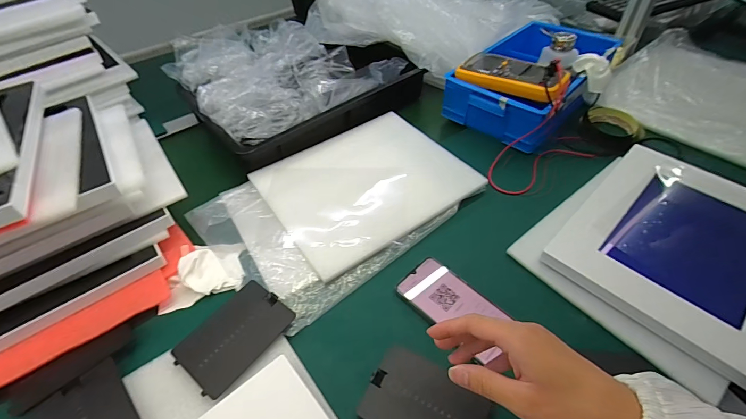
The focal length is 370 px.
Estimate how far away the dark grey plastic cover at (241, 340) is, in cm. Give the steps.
Edge pixels: (274, 294), (192, 378)
True size ≈ 13.6 cm
Size in pixels = √((274 - 192)² + (378 - 294)²) = 117 px
Distance = focal length × true size / size in pixels = 370 × 13.6 / 117 = 43.0 cm
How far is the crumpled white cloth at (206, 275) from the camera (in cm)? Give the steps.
Edge pixels: (160, 306), (244, 274)
True size ≈ 11.9 cm
Size in pixels = √((244 - 160)² + (306 - 274)²) = 90 px
Distance = focal length × true size / size in pixels = 370 × 11.9 / 90 = 48.9 cm
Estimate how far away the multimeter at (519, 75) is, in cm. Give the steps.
Edge pixels: (457, 67), (567, 87)
True size ≈ 19.7 cm
Size in pixels = √((567 - 457)² + (87 - 67)²) = 112 px
Distance = focal length × true size / size in pixels = 370 × 19.7 / 112 = 65.1 cm
